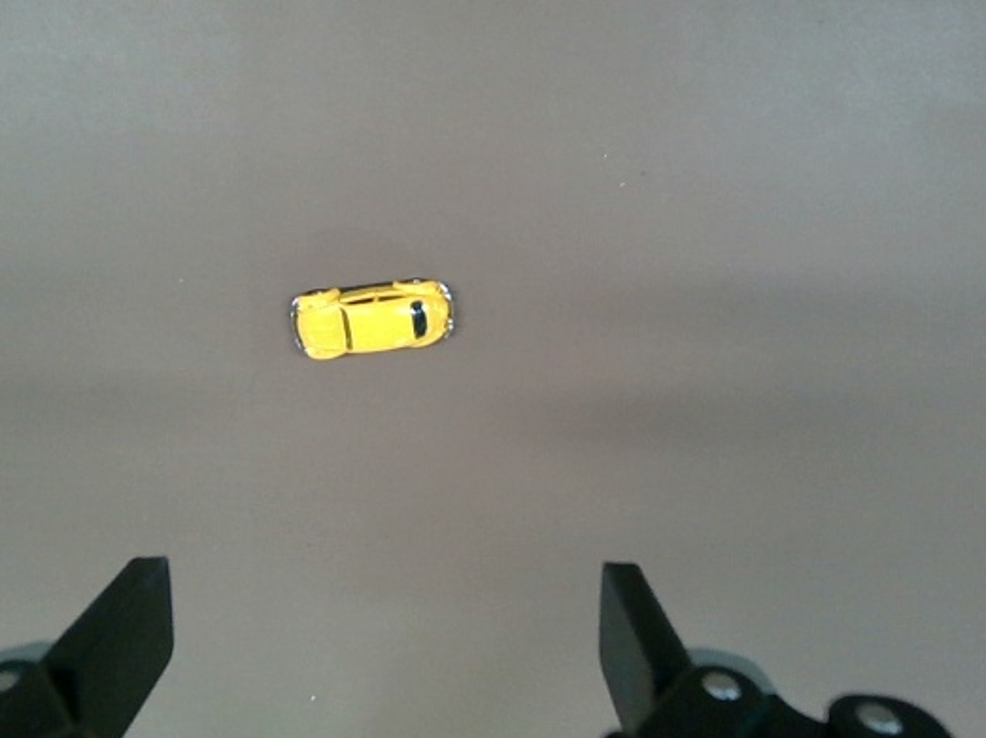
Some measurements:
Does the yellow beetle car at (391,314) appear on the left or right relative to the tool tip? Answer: left
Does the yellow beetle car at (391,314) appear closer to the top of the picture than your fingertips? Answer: yes
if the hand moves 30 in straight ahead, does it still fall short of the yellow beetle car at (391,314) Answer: no
